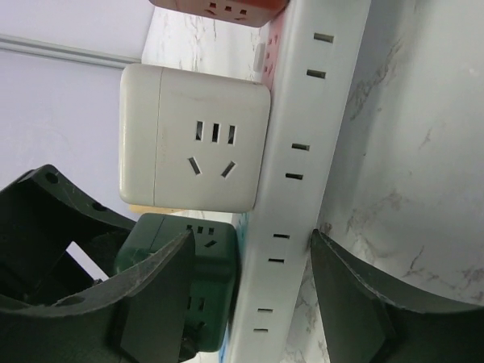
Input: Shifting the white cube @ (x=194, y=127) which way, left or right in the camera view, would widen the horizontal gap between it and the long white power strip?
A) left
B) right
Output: A)
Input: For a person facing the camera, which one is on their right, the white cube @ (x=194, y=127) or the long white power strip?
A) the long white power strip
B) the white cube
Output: B)
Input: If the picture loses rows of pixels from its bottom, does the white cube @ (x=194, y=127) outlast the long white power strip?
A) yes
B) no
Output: B)
